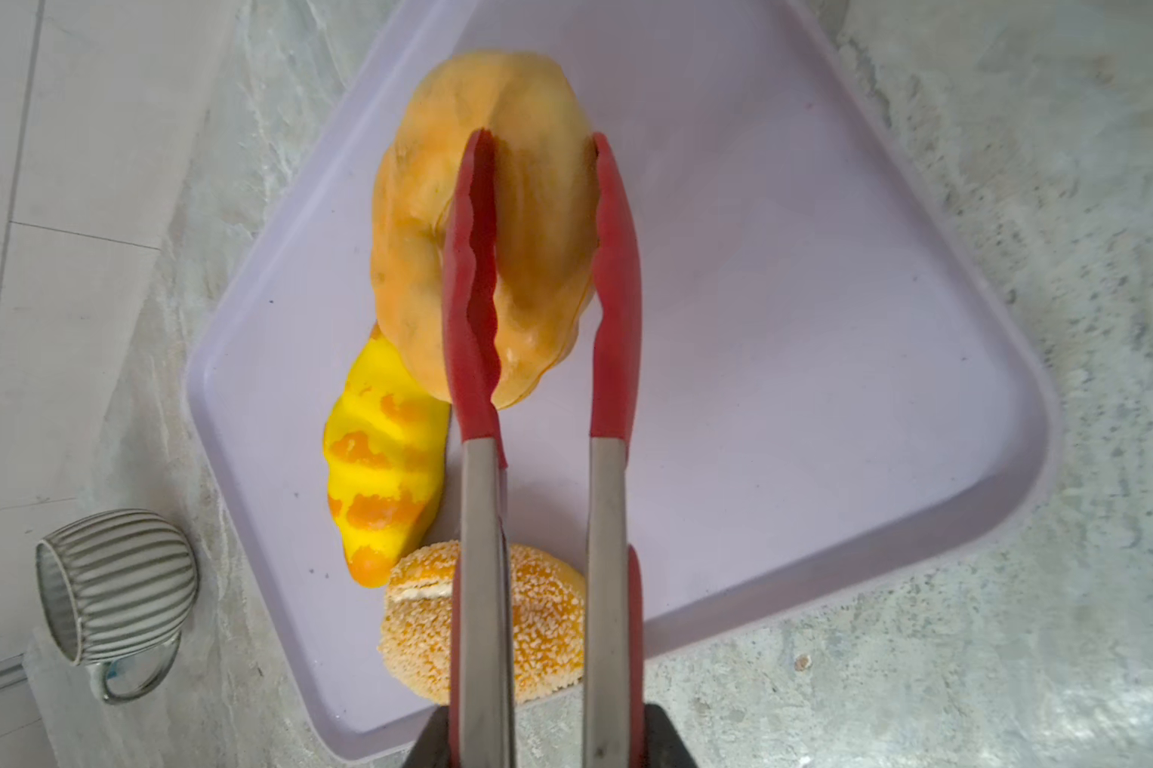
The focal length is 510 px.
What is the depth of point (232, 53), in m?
0.299
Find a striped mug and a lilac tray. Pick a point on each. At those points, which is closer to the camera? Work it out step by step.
Striped mug: at (117, 577), depth ≈ 34.8 cm
Lilac tray: at (847, 426), depth ≈ 15.9 cm
Comparison: 15.9 < 34.8
Answer: lilac tray
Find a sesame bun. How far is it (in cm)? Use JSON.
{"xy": [550, 596], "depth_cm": 19.0}
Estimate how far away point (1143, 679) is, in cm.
13.3
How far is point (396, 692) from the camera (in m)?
0.290
